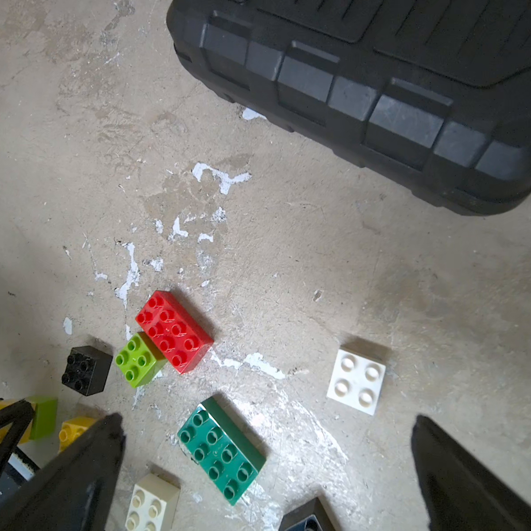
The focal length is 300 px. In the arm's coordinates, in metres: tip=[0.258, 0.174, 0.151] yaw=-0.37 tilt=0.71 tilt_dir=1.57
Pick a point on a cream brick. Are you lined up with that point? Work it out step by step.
Cream brick: at (152, 503)
Where the gripper would land if lowered straight down: (317, 372)
Offset right in the image ≈ -0.128 m
Offset up in the image ≈ -0.096 m
Image right, in the arm's axes = (cos(yaw), sin(yaw)) = (cos(-0.37), sin(-0.37)) = (0.932, -0.362)
Image up, in the arm's axes = (-sin(yaw), cos(yaw)) = (0.362, 0.932)
Move = offset right * image right + offset up * image up = -0.128 * (0.932, -0.362) + (-0.096) * (0.362, 0.932) = (-0.154, -0.043) m
Target = tip + move = (0.258, 0.174) + (-0.154, -0.043) = (0.104, 0.131) m
Distance to move = sqrt((-0.154)^2 + (-0.043)^2) = 0.160 m
Lined up (within 0.02 m)? 0.160 >= 0.02, so no
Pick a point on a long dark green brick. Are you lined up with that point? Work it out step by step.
Long dark green brick: at (222, 452)
Where the gripper would land if lowered straight down: (317, 372)
Offset right in the image ≈ -0.068 m
Offset up in the image ≈ -0.053 m
Image right, in the arm's axes = (cos(yaw), sin(yaw)) = (cos(-0.37), sin(-0.37)) = (0.932, -0.362)
Image up, in the arm's axes = (-sin(yaw), cos(yaw)) = (0.362, 0.932)
Move = offset right * image right + offset up * image up = -0.068 * (0.932, -0.362) + (-0.053) * (0.362, 0.932) = (-0.083, -0.025) m
Target = tip + move = (0.258, 0.174) + (-0.083, -0.025) = (0.175, 0.149) m
Distance to move = sqrt((-0.083)^2 + (-0.025)^2) = 0.087 m
Lined up (within 0.02 m)? 0.087 >= 0.02, so no
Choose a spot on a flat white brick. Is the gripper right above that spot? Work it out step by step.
Flat white brick: at (357, 386)
Where the gripper would land if lowered straight down: (317, 372)
Offset right in the image ≈ 0.029 m
Offset up in the image ≈ -0.005 m
Image right, in the arm's axes = (cos(yaw), sin(yaw)) = (cos(-0.37), sin(-0.37)) = (0.932, -0.362)
Image up, in the arm's axes = (-sin(yaw), cos(yaw)) = (0.362, 0.932)
Move = offset right * image right + offset up * image up = 0.029 * (0.932, -0.362) + (-0.005) * (0.362, 0.932) = (0.025, -0.015) m
Target = tip + move = (0.258, 0.174) + (0.025, -0.015) = (0.283, 0.159) m
Distance to move = sqrt(0.025^2 + (-0.015)^2) = 0.029 m
Lined up (within 0.02 m)? 0.029 >= 0.02, so no
